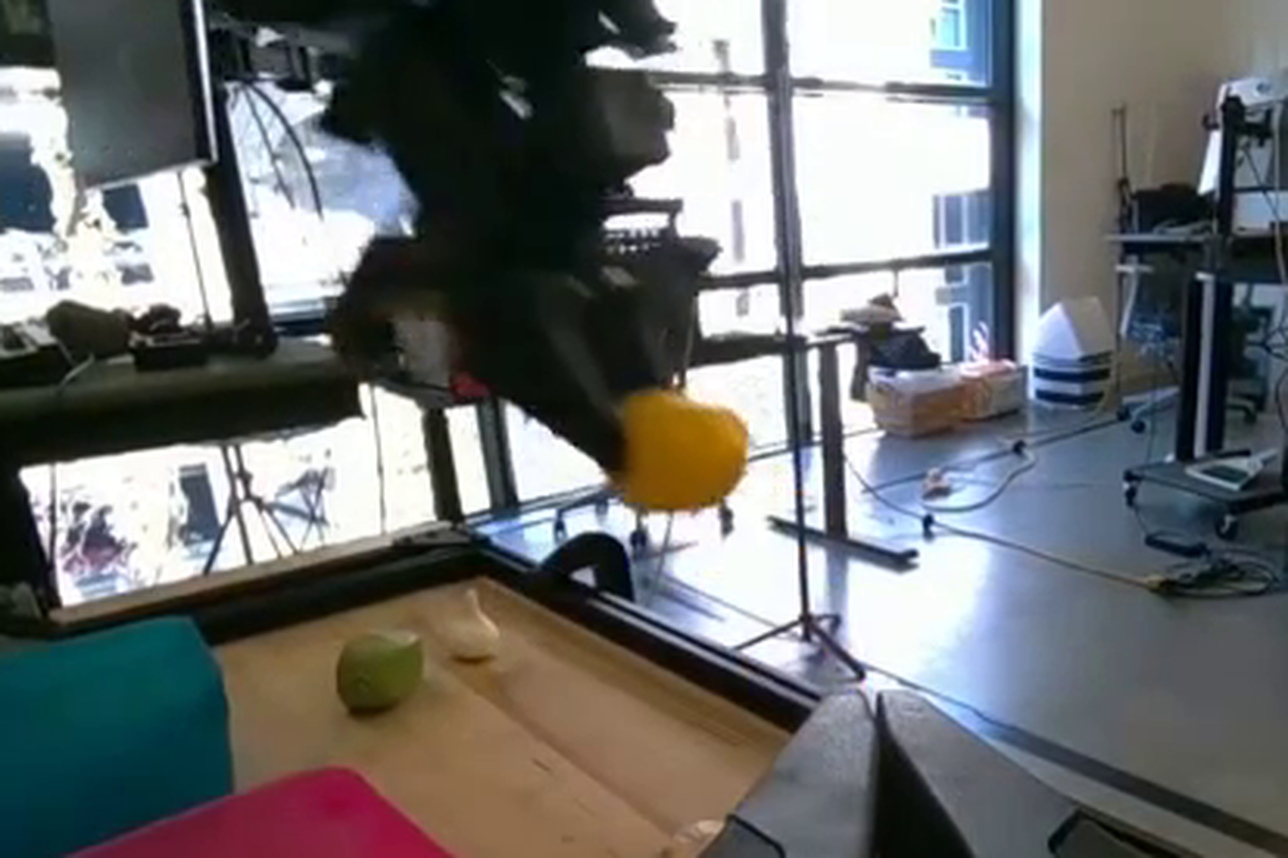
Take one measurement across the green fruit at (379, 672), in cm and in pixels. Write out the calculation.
Actual size ≈ 4.5 cm
Edges: (338, 672), (422, 672)
Size in the image = 422 − 338 = 84 px
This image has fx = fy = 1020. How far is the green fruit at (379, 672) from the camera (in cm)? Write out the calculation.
Depth = focal length × actual size ÷ size in the image = 1020 × 4.5 ÷ 84 = 54.6 cm
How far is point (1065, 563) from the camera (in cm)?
326.8
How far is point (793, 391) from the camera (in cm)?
346.4
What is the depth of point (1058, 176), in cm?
456.6
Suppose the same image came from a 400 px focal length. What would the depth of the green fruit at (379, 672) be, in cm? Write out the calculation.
Depth = focal length × actual size ÷ size in the image = 400 × 4.5 ÷ 84 = 21.4 cm
